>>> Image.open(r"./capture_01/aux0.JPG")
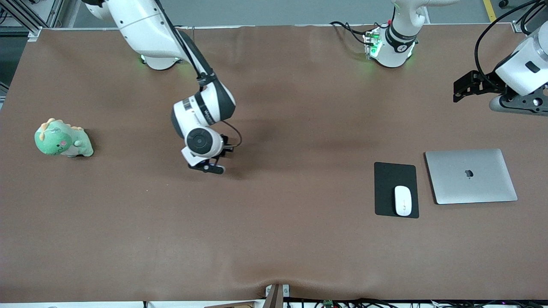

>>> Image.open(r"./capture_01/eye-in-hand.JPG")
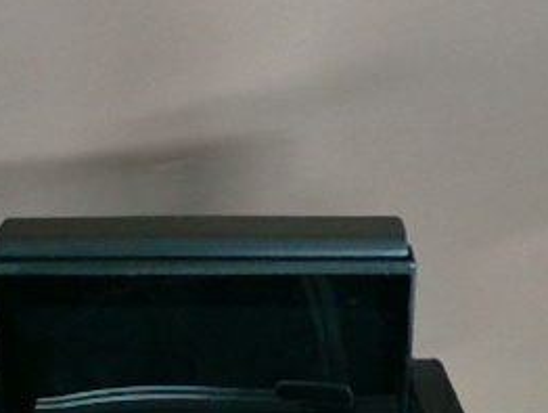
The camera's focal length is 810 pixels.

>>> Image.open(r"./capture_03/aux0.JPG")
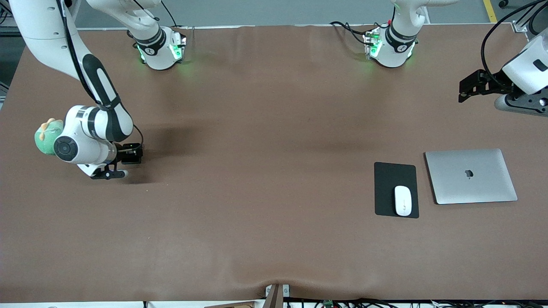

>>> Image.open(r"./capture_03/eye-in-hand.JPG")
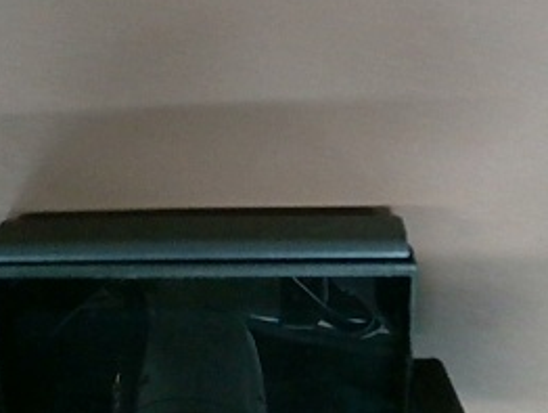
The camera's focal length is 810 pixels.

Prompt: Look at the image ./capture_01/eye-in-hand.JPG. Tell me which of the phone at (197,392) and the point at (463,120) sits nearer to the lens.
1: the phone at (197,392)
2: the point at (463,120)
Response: 1

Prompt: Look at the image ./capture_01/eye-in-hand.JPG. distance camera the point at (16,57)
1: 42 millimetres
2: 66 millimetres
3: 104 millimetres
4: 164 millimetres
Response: 4

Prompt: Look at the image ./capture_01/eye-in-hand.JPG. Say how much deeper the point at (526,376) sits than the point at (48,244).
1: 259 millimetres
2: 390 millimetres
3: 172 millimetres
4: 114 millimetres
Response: 4

